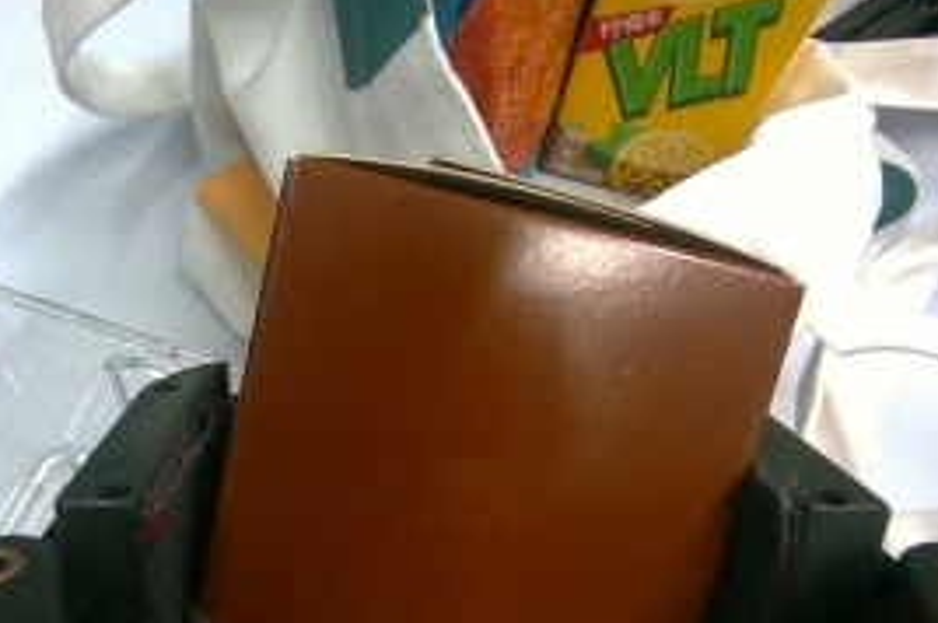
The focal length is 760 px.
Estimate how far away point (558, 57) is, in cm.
23.9
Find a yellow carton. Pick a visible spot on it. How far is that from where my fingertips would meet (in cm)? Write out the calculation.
Where the fingertips would meet: pixel (433, 447), depth ≈ 11.2 cm
Yellow carton: pixel (691, 43), depth ≈ 23.7 cm
Forward = object depth - fingertip depth = 23.7 - 11.2 = 12.5 cm
Right of the fingertips ≈ 9.3 cm
Down from the fingertips ≈ -11.9 cm
Straight-line distance = sqrt(forward^2 + right^2 + down^2) = sqrt(12.5^2 + 9.3^2 + (-11.9)^2) = 19.6 cm
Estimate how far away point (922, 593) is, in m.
0.065
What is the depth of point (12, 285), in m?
0.258
